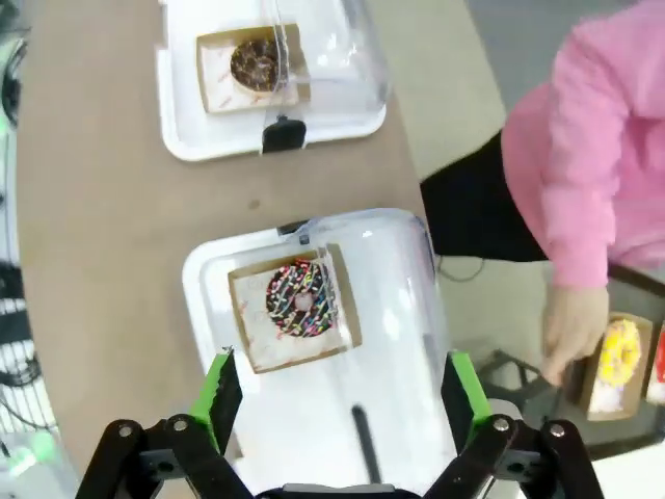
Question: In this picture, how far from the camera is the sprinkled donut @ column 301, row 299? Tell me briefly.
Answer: About 45.0 centimetres.

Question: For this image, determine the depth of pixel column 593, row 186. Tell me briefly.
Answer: Roughly 32.4 centimetres.

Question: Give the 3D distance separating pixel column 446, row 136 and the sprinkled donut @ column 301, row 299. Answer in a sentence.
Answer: It's about 142.5 centimetres.

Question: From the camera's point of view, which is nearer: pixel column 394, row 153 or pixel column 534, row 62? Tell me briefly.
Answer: Going with pixel column 394, row 153.

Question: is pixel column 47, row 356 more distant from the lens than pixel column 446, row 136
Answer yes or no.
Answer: No.

